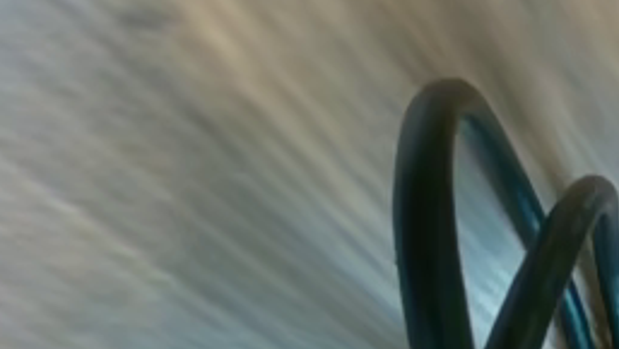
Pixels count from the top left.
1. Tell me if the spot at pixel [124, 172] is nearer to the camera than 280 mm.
yes
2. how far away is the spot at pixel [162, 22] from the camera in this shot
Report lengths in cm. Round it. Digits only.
12
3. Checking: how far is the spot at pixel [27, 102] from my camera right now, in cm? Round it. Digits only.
12
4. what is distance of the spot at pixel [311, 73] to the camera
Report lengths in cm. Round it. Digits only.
13
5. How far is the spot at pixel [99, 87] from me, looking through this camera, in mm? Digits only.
124
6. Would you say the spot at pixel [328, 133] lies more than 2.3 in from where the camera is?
yes
